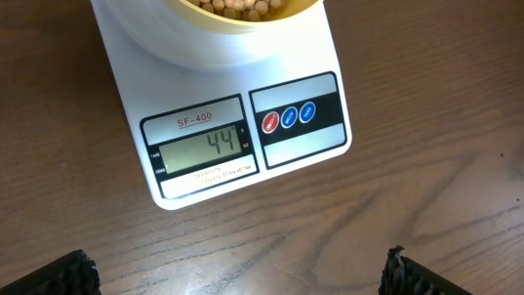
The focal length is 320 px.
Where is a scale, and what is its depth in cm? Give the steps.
Pixel: (233, 98)
Opposite edges: (122, 100), (330, 36)
Size in the image = √((330 - 122)² + (100 - 36)²) = 218 px
Actual size ≈ 15.0 cm
Distance = focal length × actual size / size in the image = 320 × 15.0 / 218 = 22.0 cm
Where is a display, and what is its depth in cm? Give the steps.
Pixel: (210, 147)
Opposite edges: (163, 160), (238, 138)
Size in the image = √((238 - 163)² + (160 - 138)²) = 78 px
Actual size ≈ 5.1 cm
Distance = focal length × actual size / size in the image = 320 × 5.1 / 78 = 20.9 cm
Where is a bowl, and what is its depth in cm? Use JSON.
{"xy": [222, 25], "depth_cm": 14.9}
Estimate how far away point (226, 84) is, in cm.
20.7
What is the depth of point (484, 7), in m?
0.29
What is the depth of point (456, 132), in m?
0.28
